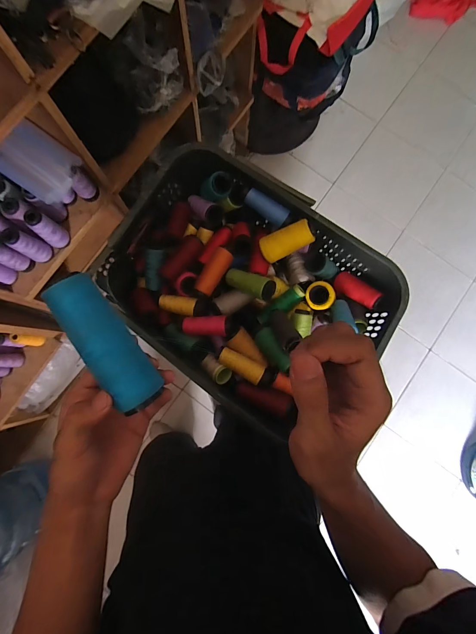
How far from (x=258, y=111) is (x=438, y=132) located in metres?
0.90

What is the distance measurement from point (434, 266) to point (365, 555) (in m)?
1.42

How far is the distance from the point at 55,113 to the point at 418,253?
4.818 feet

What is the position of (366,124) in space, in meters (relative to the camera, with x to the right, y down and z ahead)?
(0.609, -0.916, 1.436)

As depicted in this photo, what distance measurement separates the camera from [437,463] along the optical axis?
52.82 inches

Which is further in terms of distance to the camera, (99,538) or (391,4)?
(391,4)

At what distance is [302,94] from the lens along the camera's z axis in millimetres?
1017

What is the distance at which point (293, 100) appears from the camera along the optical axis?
103.5 centimetres

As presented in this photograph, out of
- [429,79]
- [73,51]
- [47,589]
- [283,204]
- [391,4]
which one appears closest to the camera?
[47,589]

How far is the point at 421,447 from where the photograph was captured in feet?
4.55

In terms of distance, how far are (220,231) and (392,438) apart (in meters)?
1.33

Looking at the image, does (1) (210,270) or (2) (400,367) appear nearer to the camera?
(1) (210,270)

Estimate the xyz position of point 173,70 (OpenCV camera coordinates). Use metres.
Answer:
(-0.144, -0.547, 0.671)

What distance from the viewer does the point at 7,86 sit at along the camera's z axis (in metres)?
0.43

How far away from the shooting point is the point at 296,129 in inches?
51.39

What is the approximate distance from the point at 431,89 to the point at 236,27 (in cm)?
121.4

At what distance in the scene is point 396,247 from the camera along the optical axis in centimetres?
143.8

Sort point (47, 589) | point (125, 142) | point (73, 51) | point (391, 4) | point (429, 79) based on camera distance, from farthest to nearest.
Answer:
point (429, 79) → point (391, 4) → point (125, 142) → point (73, 51) → point (47, 589)

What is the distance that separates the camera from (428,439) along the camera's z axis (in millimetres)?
1371

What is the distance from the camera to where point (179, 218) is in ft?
2.14

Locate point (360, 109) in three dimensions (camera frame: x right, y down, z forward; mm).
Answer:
(578, -984, 1431)

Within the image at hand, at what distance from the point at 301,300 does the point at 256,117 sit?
1049 millimetres

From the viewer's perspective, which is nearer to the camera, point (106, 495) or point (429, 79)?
point (106, 495)
